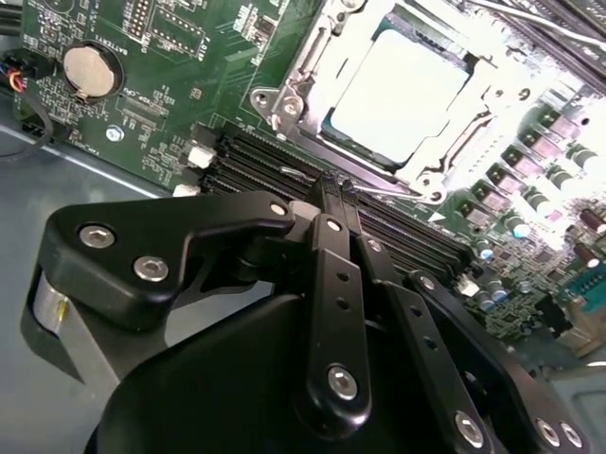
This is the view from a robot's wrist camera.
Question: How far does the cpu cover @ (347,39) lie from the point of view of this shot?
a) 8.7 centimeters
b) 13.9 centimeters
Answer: b

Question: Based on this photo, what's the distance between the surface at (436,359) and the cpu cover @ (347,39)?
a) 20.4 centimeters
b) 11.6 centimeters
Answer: b

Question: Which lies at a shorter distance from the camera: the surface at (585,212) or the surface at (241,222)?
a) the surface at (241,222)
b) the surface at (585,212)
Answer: a

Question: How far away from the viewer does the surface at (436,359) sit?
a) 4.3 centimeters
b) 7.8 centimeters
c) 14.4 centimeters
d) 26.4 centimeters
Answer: b

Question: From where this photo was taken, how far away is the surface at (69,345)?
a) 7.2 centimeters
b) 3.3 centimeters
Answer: a

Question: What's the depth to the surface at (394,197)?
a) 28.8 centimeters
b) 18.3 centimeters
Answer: b

